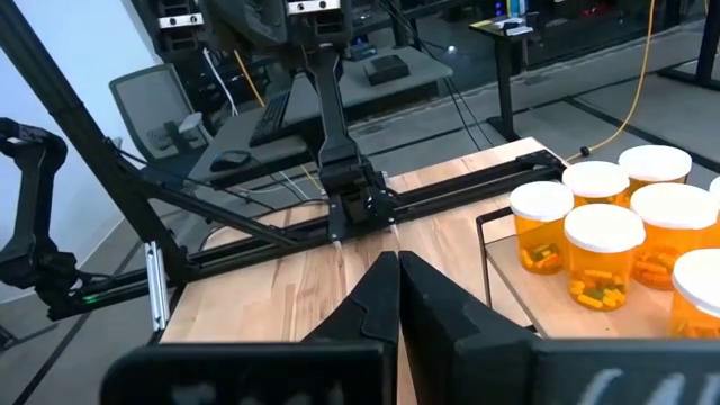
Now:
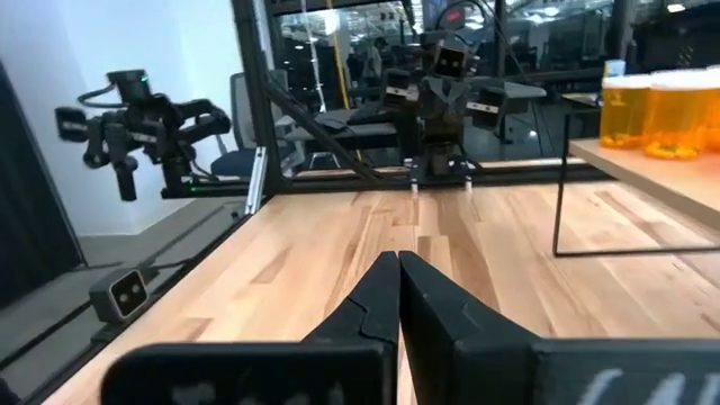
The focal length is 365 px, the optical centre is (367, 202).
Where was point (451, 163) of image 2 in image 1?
[370, 205]
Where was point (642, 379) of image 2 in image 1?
on the gripper
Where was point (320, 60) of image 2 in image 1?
hidden
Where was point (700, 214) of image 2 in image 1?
out of view
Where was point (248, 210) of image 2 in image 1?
[157, 325]
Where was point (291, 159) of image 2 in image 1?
[192, 235]
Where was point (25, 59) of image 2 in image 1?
out of view
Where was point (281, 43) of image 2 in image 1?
hidden
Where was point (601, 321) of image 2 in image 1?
out of view
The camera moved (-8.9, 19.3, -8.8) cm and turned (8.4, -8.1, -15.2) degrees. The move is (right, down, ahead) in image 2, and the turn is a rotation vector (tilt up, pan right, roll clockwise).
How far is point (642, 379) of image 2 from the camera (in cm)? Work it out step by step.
Match in image 1: it moves with the camera, so can't triangulate
Depth by eye ≈ 3.5 cm
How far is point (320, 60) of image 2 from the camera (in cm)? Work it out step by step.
Match in image 1: hidden, so can't triangulate
Depth by eye ≈ 383.1 cm
